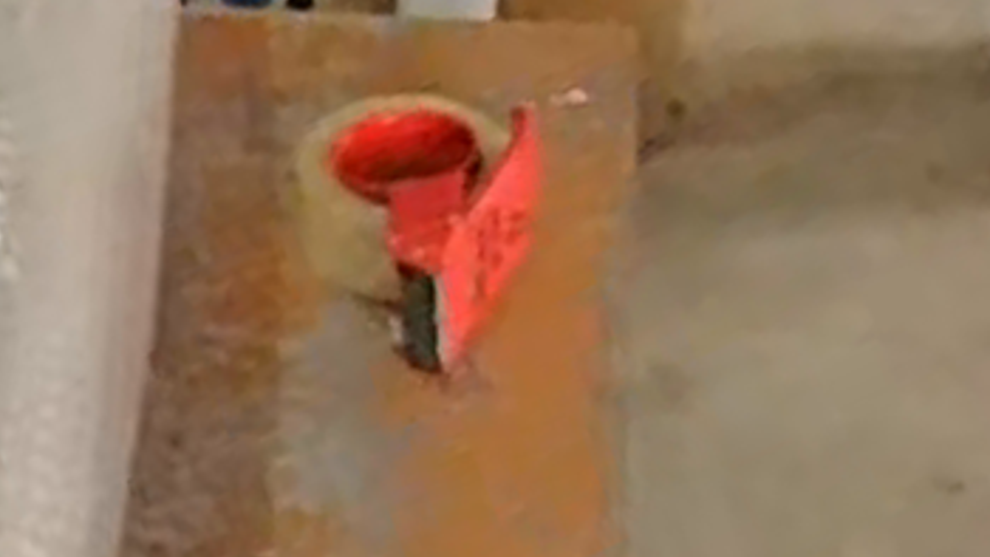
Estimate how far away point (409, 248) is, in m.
1.12
